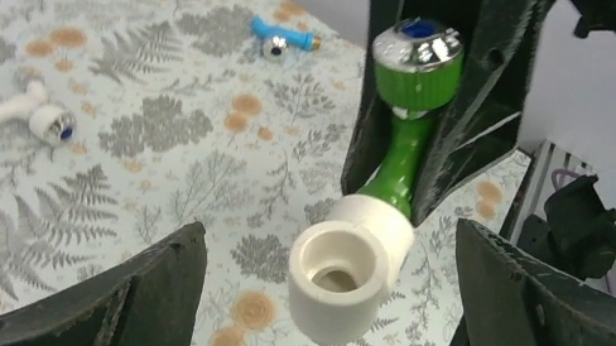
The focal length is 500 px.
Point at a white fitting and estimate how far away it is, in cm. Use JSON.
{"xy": [347, 259], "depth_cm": 17.9}
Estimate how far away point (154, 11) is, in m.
0.714
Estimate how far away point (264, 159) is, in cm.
59.6
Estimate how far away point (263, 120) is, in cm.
63.9
